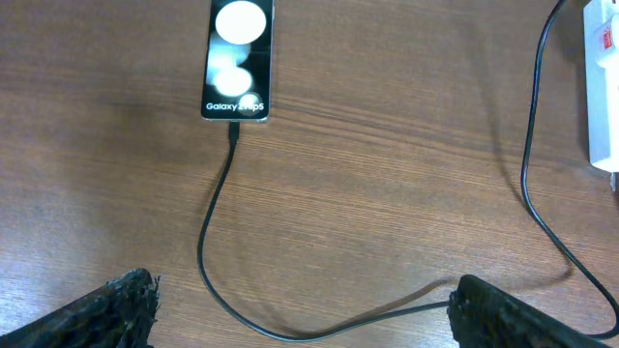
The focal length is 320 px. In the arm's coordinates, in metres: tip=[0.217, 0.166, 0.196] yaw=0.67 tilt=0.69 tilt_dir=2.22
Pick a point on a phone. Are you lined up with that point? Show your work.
Phone: at (237, 71)
Where the gripper would land if lowered vertically: (304, 267)
Error right in the picture ~ -0.074 m
Error up in the picture ~ 0.204 m
Picture right, in the arm's axes = (cos(yaw), sin(yaw)) = (cos(0.67), sin(0.67)) = (0.784, 0.621)
Picture up, in the arm's axes = (-sin(yaw), cos(yaw)) = (-0.621, 0.784)
Move = error right * picture right + error up * picture up = -0.074 * (0.784, 0.621) + 0.204 * (-0.621, 0.784) = (-0.185, 0.114) m
Target = tip + move = (0.217, 0.166) + (-0.185, 0.114) = (0.032, 0.280) m
Length of the move = sqrt((-0.185)**2 + 0.114**2) = 0.217 m
Lined up (within 0.02 m)? 0.217 >= 0.02, so no
